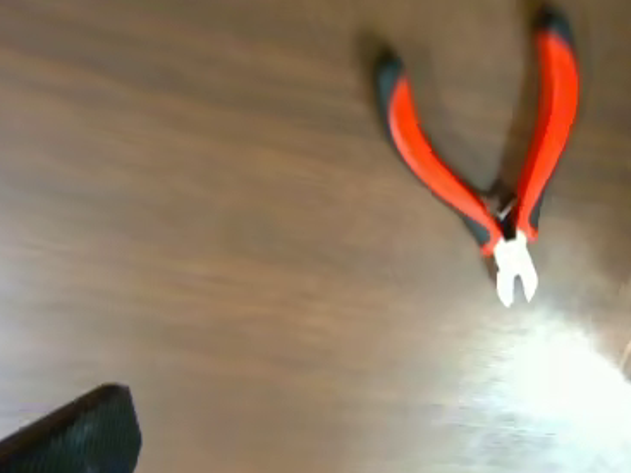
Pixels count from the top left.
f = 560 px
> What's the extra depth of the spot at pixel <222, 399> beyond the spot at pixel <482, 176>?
1.5 in
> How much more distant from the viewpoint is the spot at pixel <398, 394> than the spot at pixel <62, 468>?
6.3 in
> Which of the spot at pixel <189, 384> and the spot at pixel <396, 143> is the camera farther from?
the spot at pixel <189, 384>
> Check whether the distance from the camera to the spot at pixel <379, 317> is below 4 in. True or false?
false
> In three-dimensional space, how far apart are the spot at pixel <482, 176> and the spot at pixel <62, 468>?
6.4 in
